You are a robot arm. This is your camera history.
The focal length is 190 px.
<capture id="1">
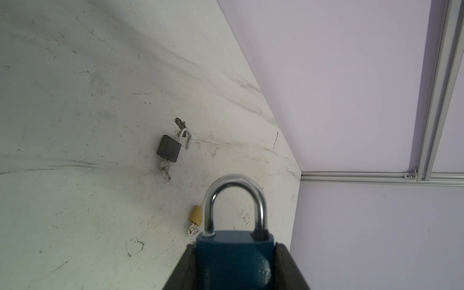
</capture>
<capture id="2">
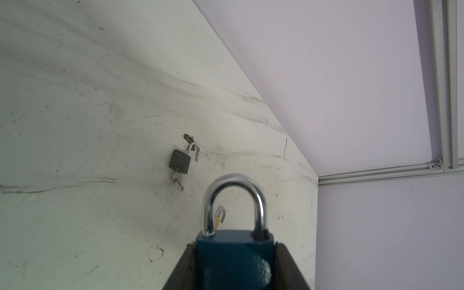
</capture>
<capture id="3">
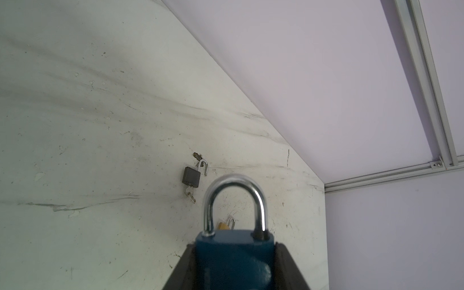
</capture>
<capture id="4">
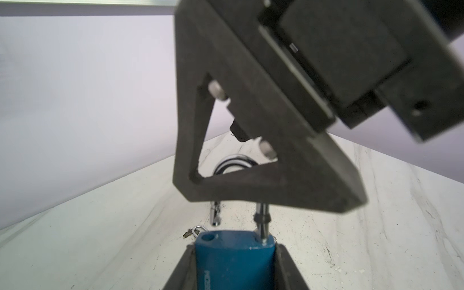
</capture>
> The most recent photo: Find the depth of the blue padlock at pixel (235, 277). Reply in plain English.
The blue padlock at pixel (235, 277) sits about 83 millimetres away.
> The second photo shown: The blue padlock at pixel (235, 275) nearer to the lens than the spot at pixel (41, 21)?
yes
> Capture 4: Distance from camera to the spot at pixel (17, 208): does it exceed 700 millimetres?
no
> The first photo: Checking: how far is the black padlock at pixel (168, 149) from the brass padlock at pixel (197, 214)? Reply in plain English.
Somewhere around 116 millimetres.
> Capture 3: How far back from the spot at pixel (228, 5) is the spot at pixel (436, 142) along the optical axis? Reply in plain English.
Approximately 79 millimetres.
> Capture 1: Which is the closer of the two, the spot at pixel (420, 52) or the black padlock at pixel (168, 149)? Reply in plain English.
the black padlock at pixel (168, 149)
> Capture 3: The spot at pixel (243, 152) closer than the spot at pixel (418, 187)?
yes
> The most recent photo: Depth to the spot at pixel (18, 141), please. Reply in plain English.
It's 409 millimetres away.
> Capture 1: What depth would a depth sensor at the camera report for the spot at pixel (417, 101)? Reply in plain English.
The camera is 452 millimetres from the spot at pixel (417, 101).
